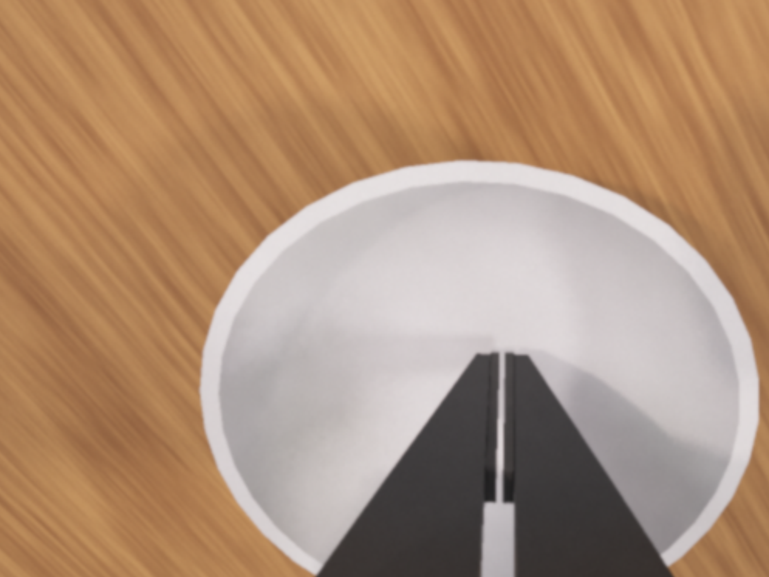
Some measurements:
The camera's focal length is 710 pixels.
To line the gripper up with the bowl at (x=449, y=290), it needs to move 0.4 inches left.
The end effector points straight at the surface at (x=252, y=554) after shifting 2.4 inches left and 2.4 inches down.
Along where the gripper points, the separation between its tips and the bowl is 0.2 inches.
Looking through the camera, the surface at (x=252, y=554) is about 6.8 inches away.
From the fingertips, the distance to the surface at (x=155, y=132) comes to 3.1 inches.
